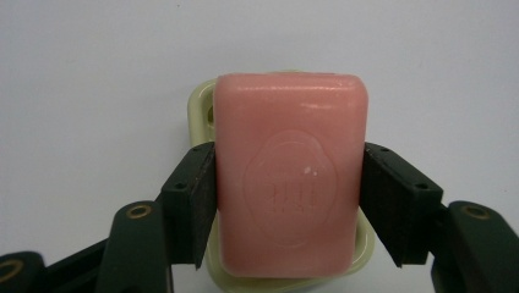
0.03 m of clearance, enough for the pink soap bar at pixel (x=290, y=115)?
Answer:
No
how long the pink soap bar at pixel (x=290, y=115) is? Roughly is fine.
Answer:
Approx. 0.07 m
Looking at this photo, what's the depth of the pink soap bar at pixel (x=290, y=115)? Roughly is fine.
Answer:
Approx. 0.08 m
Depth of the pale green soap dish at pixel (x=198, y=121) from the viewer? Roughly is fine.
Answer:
Approx. 0.15 m
